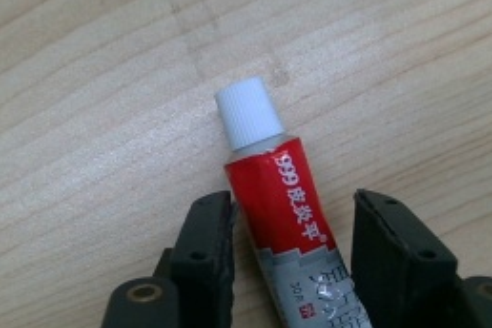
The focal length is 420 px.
Not the length, the width: how wide is the white cap (mm)? Leave out the unit.
Answer: 13
